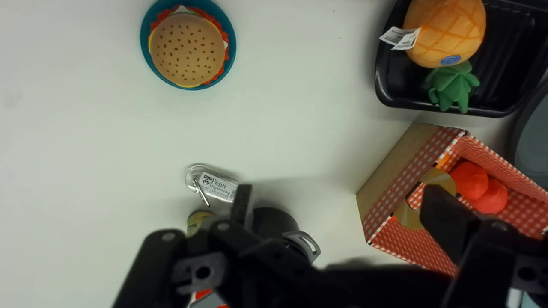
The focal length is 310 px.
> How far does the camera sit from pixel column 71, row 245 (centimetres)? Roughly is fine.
43 cm
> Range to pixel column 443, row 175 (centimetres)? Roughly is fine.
42 cm
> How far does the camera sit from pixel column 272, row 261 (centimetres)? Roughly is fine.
9 cm
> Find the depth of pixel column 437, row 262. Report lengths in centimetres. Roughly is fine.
49 cm
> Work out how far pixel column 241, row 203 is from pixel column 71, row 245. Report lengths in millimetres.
413 mm
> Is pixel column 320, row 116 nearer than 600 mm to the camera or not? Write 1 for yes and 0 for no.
1
